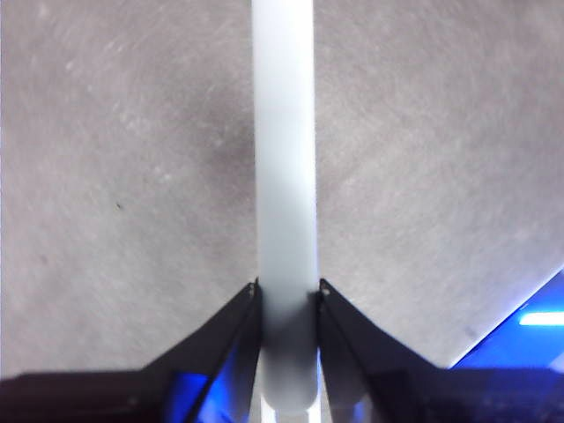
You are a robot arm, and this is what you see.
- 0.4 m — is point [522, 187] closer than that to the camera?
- yes
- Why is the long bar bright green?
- The bar isn't green; it's pale grey.
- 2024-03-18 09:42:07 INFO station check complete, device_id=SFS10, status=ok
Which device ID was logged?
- SFS10
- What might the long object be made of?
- It looks like smooth plastic or possibly painted metal.
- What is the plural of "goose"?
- Geese
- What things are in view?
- A long pale bar, dark gripper fingers, some bright blue areas and a brownish-grey surface with faint pale marks.
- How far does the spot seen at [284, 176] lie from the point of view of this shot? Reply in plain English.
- In camera coordinates, the spot seen at [284, 176] has a depth of 0.112 m.
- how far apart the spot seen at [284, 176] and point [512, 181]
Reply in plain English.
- In the real scene, the spot seen at [284, 176] and point [512, 181] are separated by 0.246 m, point to point.
